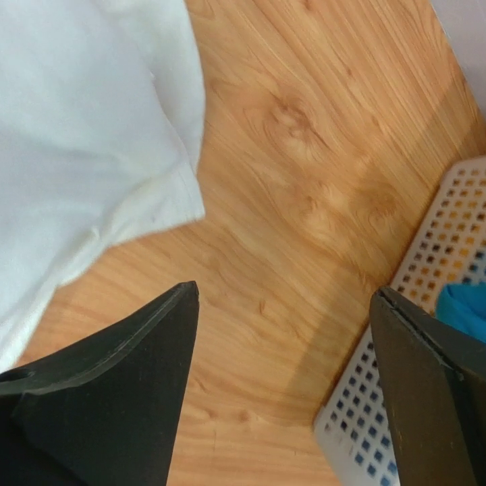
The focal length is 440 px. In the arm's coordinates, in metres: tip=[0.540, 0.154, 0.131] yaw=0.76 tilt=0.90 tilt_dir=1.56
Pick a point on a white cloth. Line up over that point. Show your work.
White cloth: at (30, 96)
Going straight down, the gripper lands at: (152, 233)
Offset right in the picture ≈ -0.046 m
Offset up in the picture ≈ 0.068 m
Picture right, in the arm's axes = (cos(yaw), sin(yaw)) = (cos(0.76), sin(0.76)) = (0.725, 0.689)
Picture up, in the arm's axes = (-sin(yaw), cos(yaw)) = (-0.689, 0.725)
Move = offset right · picture right + offset up · picture up = -0.046 · (0.725, 0.689) + 0.068 · (-0.689, 0.725) = (-0.080, 0.018) m
Target = tip + move = (0.540, 0.154) + (-0.080, 0.018) = (0.460, 0.172) m
Distance to move = √((-0.080)² + 0.018²) = 0.082 m
Lined up before moving (within 0.02 m)? 0.082 ≥ 0.02, so no
